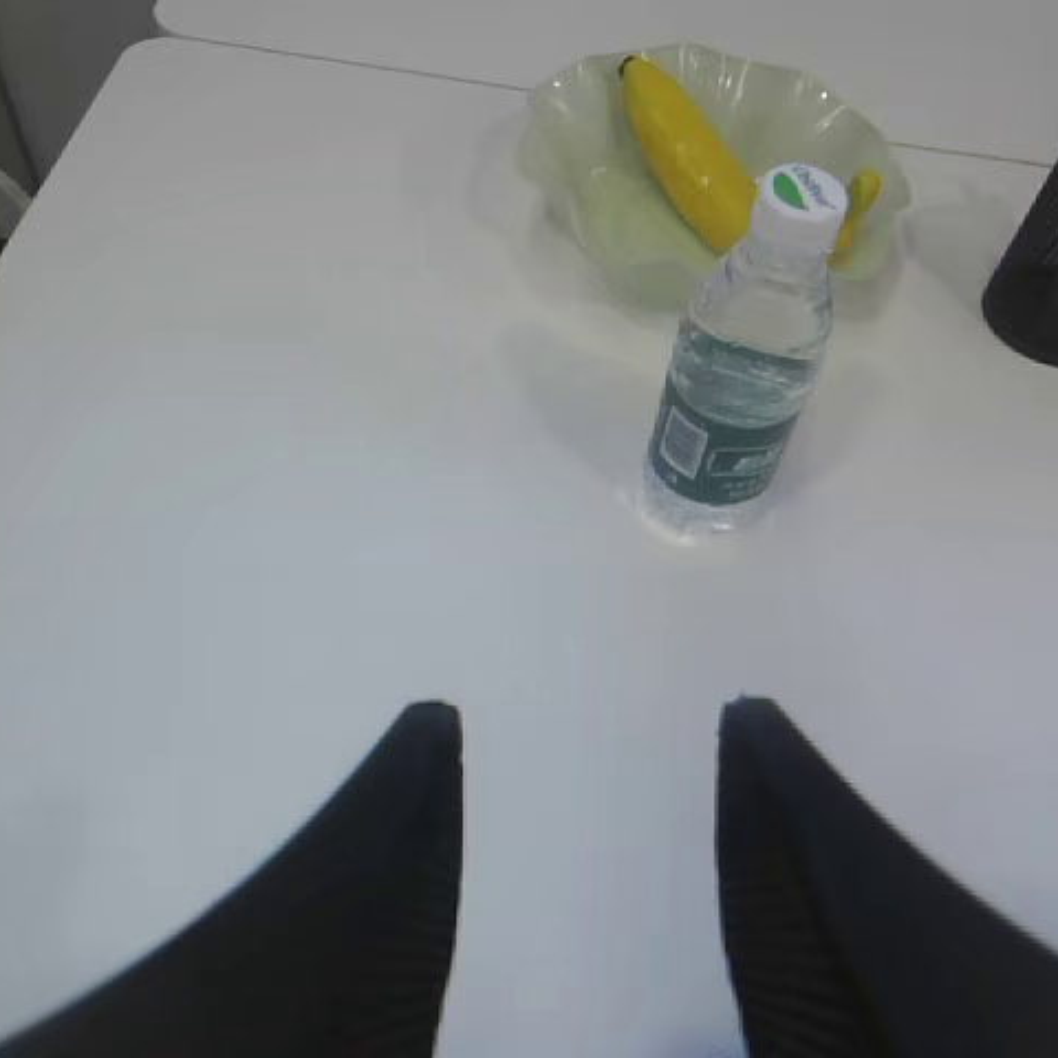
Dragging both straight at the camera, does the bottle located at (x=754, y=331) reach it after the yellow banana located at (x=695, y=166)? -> no
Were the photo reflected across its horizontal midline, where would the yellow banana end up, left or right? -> right
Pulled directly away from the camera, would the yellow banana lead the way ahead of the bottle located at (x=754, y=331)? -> yes
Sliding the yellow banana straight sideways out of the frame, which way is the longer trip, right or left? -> left
